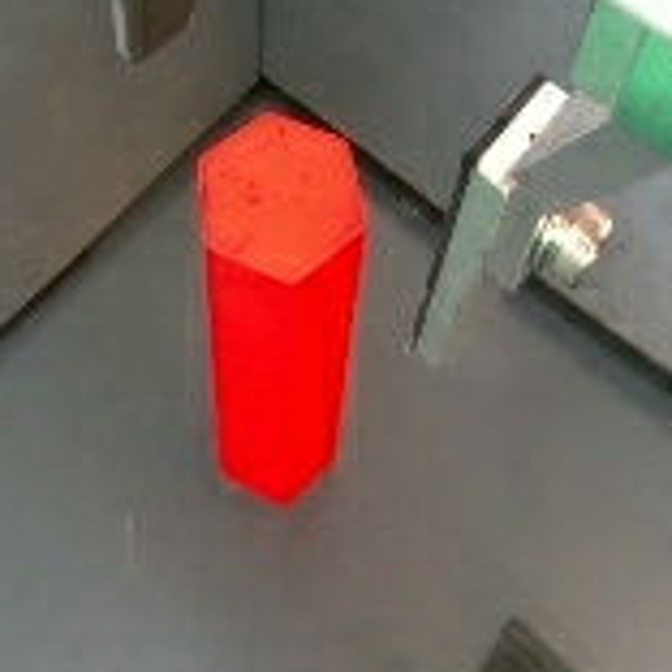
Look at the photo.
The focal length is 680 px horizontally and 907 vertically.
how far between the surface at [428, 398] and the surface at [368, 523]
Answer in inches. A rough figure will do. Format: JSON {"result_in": 2}
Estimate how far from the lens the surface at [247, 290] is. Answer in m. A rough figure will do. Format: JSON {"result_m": 0.18}
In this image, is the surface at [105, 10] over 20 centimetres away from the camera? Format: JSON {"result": true}
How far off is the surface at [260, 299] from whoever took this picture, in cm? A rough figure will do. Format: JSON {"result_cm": 18}
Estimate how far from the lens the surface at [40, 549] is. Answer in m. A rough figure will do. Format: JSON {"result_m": 0.24}
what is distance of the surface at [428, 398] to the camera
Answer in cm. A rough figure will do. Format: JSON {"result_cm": 28}
